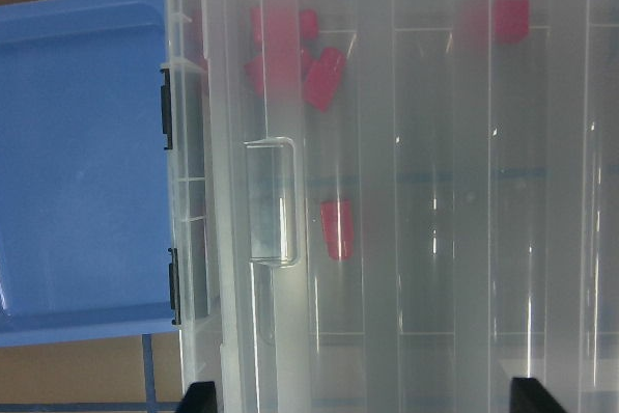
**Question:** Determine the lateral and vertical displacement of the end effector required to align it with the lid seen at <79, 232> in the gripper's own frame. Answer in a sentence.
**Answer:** Depth aside, aligning with the lid seen at <79, 232> needs a move of 268 millimetres left and 2 millimetres up.

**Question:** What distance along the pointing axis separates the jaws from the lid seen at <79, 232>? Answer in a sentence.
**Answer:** Measured along the approach axis, the fingertips are short of the lid seen at <79, 232> by 338 millimetres.

